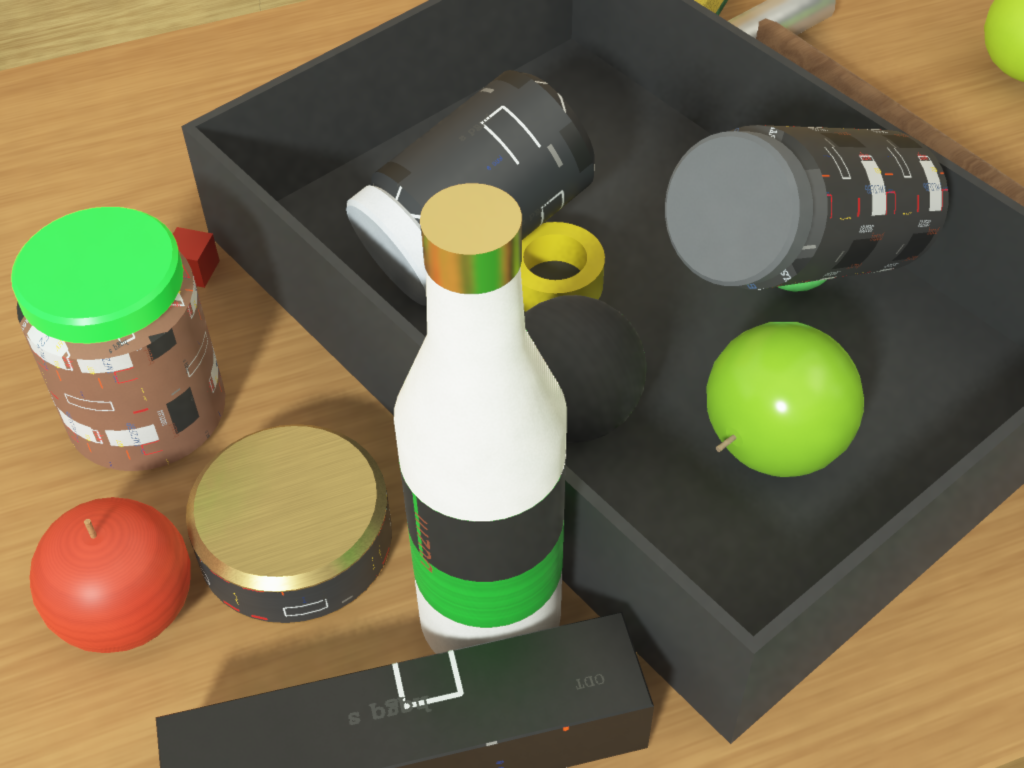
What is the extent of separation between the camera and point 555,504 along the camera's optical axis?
0.496 metres

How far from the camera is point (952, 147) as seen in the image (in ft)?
2.389

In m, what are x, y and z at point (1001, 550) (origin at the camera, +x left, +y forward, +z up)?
(-0.214, 0.600, -0.073)

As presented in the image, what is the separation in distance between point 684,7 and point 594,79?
8.6 cm

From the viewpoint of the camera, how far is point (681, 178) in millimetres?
548

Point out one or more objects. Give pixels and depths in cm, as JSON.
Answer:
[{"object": "box", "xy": [439, 710], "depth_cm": 51.4}, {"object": "jar", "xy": [119, 337], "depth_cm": 56.3}]

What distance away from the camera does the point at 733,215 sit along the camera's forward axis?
1.757 ft

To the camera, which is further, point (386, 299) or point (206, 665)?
point (386, 299)

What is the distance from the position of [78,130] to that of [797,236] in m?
0.450

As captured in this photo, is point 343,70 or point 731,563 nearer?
point 731,563

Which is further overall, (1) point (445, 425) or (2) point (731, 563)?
(2) point (731, 563)

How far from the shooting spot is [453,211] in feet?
1.335

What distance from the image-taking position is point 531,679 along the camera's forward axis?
0.522m

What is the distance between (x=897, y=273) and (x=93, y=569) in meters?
0.417

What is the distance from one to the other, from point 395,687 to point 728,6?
512mm

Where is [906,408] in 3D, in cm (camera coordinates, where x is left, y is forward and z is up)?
(-18.6, 64.7, -1.2)

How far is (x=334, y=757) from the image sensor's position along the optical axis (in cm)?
50.3

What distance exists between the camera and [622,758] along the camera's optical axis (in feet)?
1.779
